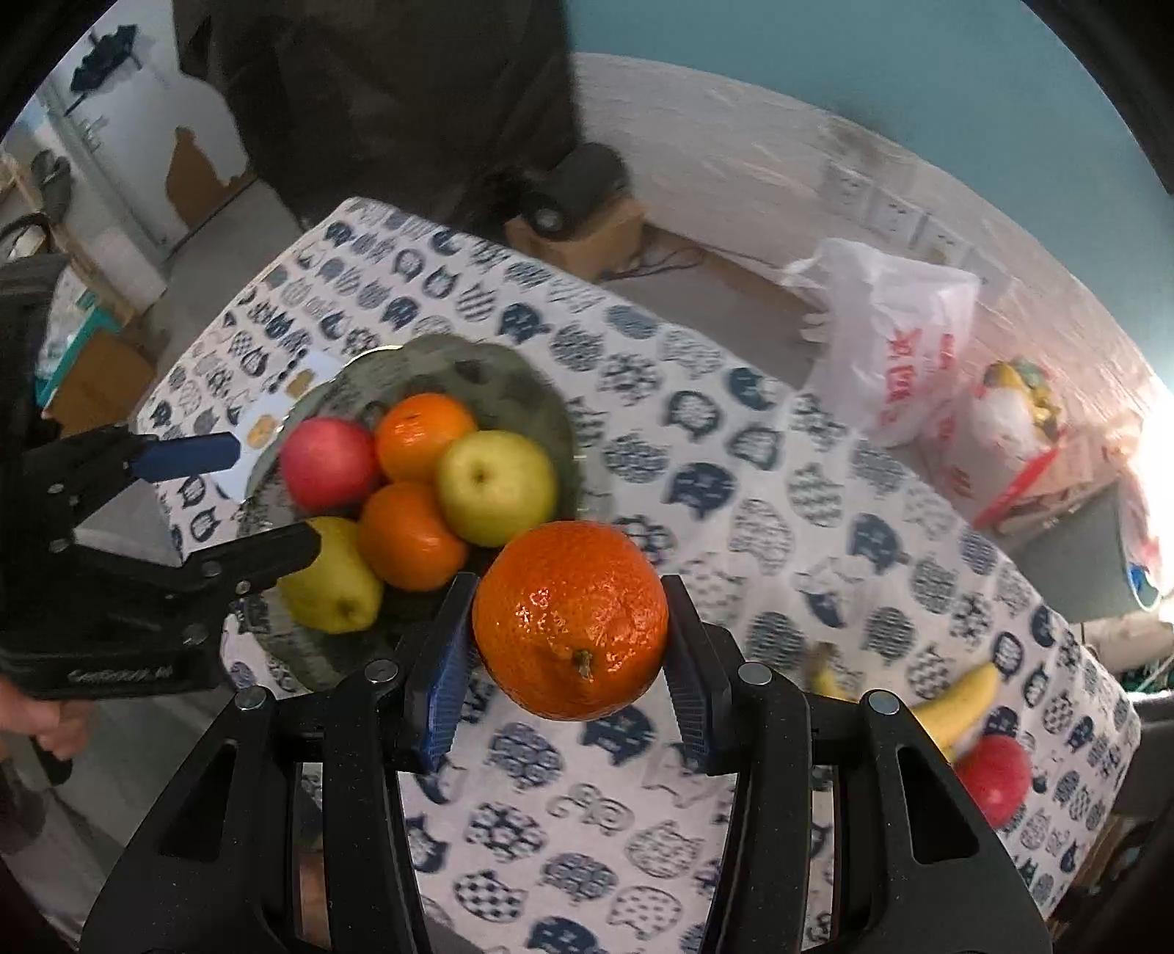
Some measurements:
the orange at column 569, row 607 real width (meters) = 0.043
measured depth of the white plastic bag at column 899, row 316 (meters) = 0.466
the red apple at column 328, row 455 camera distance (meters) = 0.255
